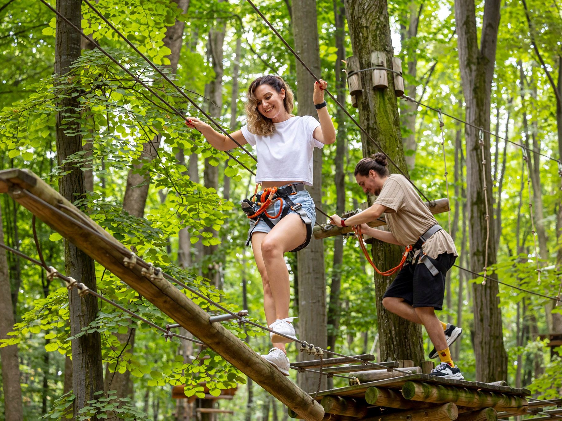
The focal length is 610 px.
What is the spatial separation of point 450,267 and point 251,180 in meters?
16.4

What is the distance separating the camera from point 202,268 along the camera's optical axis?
1223 centimetres

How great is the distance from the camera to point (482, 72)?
29.3ft

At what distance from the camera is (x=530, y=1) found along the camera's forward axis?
1119 cm

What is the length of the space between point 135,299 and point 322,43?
347 inches

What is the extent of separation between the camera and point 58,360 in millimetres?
14025

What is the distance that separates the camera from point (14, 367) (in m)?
8.44

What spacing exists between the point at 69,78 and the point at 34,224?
290 cm

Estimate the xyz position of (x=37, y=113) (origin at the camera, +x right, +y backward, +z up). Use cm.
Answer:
(-199, -501, 79)

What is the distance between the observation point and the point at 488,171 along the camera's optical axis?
8693 mm

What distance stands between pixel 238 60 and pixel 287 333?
1387 centimetres

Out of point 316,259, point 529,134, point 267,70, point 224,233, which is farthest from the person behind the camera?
point 529,134

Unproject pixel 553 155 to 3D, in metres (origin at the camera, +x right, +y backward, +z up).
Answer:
(8.92, -19.60, 1.81)

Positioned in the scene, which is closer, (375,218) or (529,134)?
(375,218)

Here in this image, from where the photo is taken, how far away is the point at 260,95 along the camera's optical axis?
3.69 m

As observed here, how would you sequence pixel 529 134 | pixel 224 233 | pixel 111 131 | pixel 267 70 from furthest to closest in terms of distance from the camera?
pixel 529 134 → pixel 267 70 → pixel 224 233 → pixel 111 131

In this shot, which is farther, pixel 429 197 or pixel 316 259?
pixel 429 197

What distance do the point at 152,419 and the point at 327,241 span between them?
29.0ft

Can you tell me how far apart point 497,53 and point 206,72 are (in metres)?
5.83

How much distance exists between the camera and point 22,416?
326 inches

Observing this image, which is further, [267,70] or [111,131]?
[267,70]

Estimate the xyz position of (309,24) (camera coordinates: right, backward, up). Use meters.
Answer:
(0.40, -8.50, 2.62)

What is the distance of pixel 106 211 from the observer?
4967 mm
